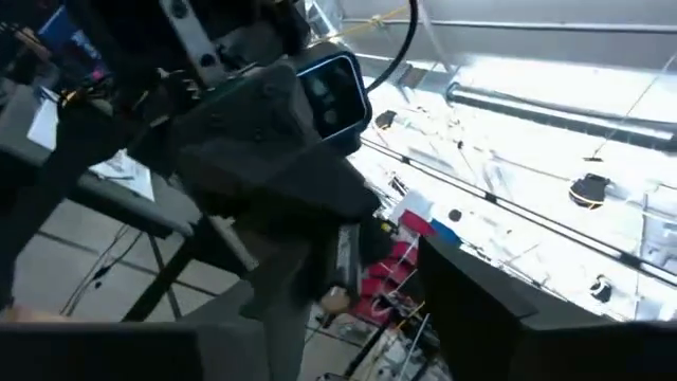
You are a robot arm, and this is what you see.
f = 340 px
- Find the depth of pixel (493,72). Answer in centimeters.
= 297
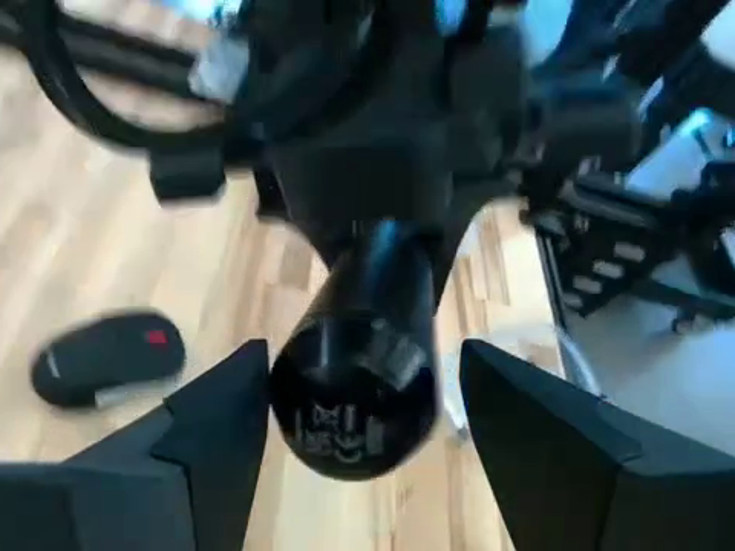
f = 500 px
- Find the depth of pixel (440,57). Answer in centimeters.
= 14
